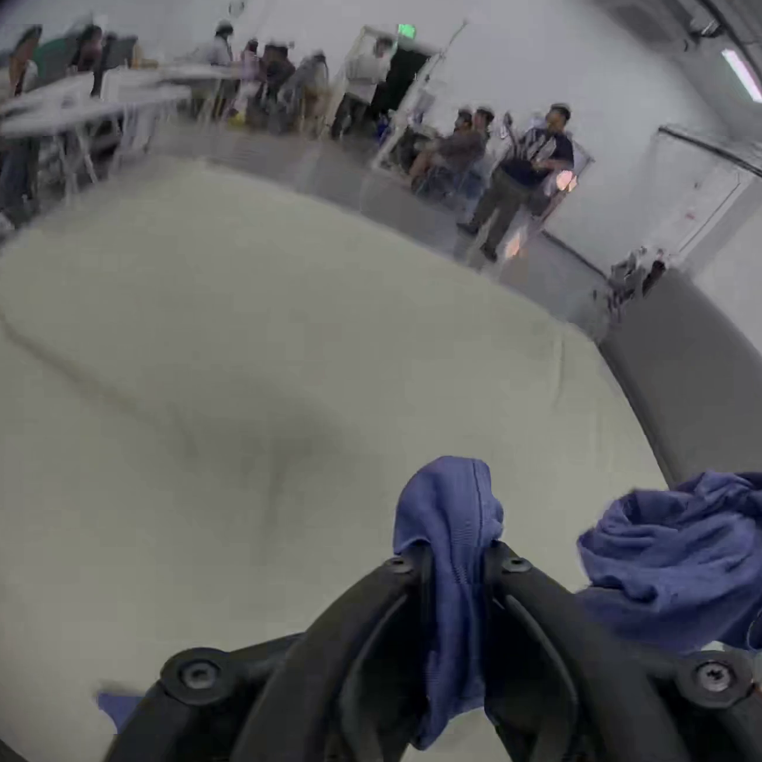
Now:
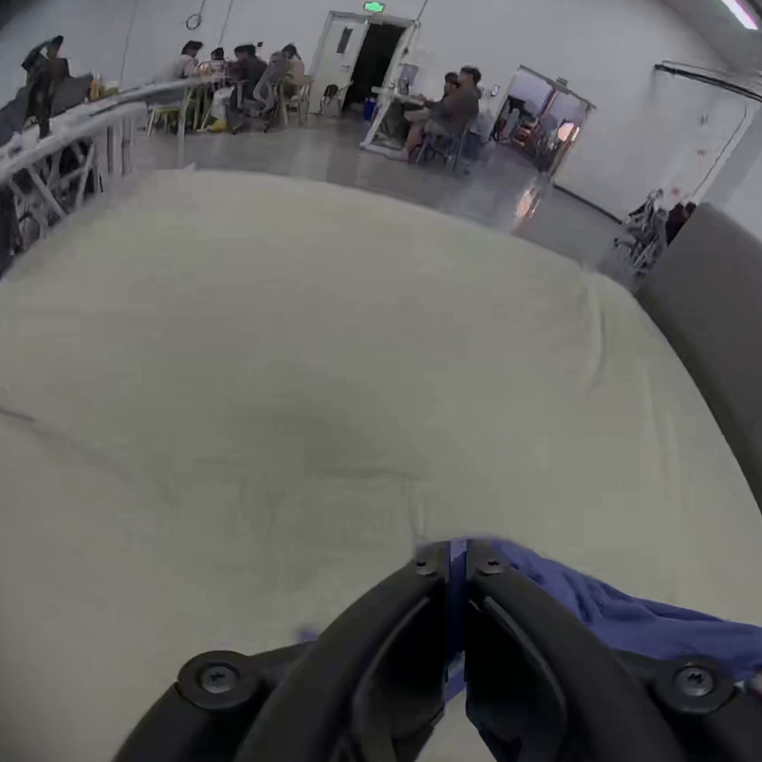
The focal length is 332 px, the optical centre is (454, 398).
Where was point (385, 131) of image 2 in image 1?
[392, 156]
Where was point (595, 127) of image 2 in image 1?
[592, 180]
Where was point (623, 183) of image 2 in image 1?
[610, 237]
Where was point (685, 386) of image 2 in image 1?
[632, 429]
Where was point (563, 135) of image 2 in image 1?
[561, 184]
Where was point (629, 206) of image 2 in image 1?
[613, 260]
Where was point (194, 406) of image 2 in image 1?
[219, 380]
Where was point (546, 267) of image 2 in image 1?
[520, 311]
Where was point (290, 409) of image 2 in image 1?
[299, 396]
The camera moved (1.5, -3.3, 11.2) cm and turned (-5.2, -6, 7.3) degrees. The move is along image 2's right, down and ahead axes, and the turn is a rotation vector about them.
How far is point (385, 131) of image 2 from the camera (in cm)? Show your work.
Match in image 1: (392, 156)
Lens distortion: too large to triangulate
Estimated depth: about 308.1 cm
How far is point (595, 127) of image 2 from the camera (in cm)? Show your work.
Match in image 1: (592, 180)
Lens distortion: too large to triangulate
Estimated depth: about 486.8 cm
